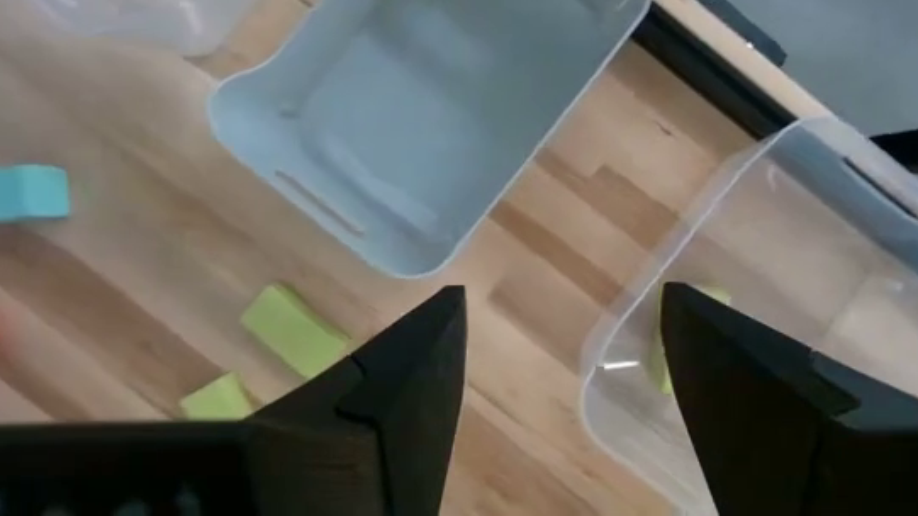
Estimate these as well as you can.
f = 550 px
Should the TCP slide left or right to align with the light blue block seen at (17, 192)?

left

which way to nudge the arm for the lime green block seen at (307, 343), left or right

left

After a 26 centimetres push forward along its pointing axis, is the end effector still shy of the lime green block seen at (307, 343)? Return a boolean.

false

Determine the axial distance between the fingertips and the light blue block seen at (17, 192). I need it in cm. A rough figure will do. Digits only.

20

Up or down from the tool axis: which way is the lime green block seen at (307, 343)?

down

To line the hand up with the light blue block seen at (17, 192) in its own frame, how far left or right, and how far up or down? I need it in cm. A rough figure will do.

left 30 / down 4

